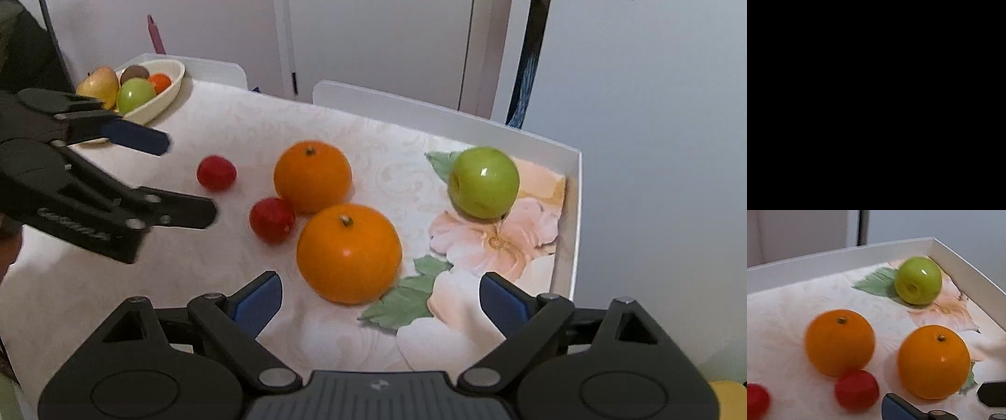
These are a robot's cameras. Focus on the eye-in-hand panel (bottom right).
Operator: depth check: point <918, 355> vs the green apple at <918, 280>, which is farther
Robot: green apple at <918, 280>
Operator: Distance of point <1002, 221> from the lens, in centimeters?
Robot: 59.8
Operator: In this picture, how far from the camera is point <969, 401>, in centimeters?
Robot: 23.2
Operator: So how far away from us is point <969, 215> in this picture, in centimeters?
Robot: 52.0
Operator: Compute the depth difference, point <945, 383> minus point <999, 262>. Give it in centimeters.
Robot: -48.8
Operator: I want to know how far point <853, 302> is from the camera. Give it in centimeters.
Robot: 31.3
